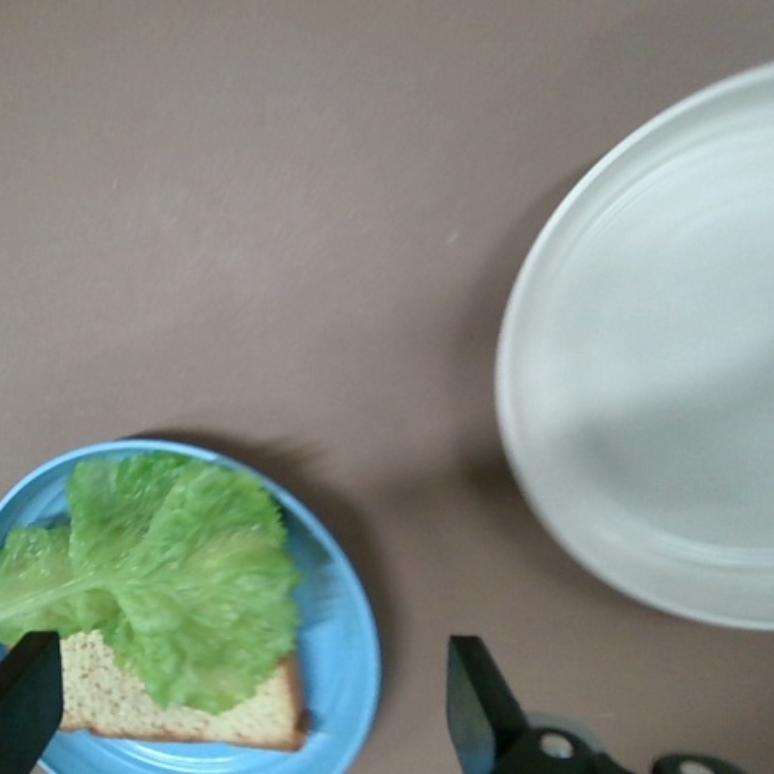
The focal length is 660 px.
(1) If the fingertips moved straight toward the lettuce leaf at (x=150, y=570) and could travel 80 millimetres, would they fall short of it? Answer in JSON.
Solution: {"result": true}
(2) which side of the image does the bread at (x=140, y=715) need to move toward to line up with the gripper? Answer in JSON.
Solution: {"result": "right"}
(3) On the screen, to get to the bread at (x=140, y=715), which vertical direction does the lettuce leaf at (x=150, y=570) need to take? Answer in JSON.
Solution: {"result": "down"}
(4) Does pushing the gripper 60 millimetres ahead make its fingertips overshoot the bread at (x=140, y=715)? Answer in JSON.
Solution: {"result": false}
